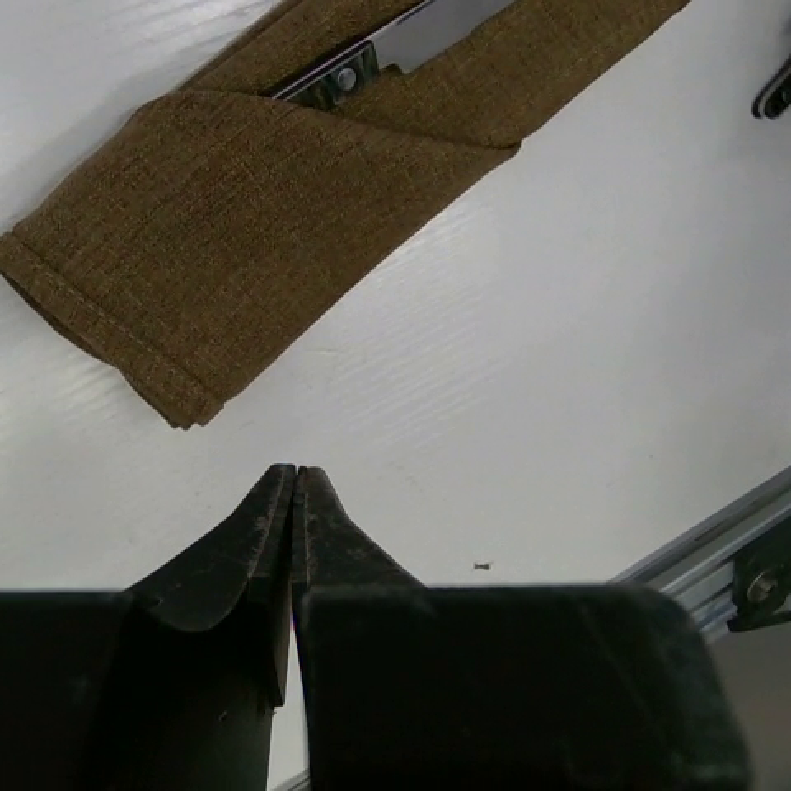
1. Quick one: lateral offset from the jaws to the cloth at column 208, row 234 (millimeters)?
27 millimeters left
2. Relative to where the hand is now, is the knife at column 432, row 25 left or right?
Right
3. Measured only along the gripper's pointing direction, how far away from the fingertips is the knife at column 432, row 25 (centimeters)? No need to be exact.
14 centimeters
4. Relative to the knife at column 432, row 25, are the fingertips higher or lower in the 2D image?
Lower
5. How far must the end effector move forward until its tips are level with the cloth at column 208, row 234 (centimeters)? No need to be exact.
8 centimeters
